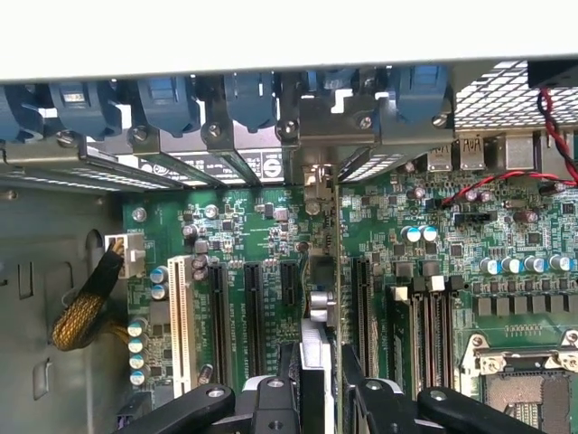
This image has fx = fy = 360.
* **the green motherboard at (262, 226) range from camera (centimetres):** 21
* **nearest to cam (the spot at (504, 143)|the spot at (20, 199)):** spot at (20, 199)
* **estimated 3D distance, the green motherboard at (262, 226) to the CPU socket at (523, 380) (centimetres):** 18
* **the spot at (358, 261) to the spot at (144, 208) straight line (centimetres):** 13
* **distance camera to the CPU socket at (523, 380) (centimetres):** 21
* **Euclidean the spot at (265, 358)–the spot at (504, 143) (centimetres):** 17
